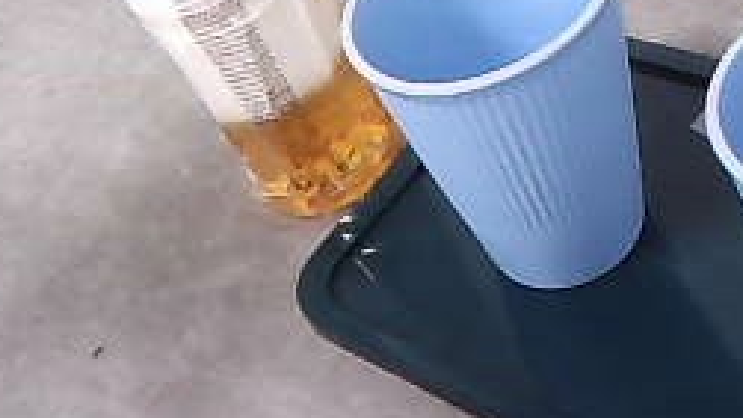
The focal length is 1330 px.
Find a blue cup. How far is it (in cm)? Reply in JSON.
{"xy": [483, 37], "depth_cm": 43.2}
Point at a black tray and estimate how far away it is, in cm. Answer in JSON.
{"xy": [670, 377], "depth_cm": 41.4}
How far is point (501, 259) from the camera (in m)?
0.447
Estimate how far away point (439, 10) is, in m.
0.424
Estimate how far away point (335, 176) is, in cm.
51.0
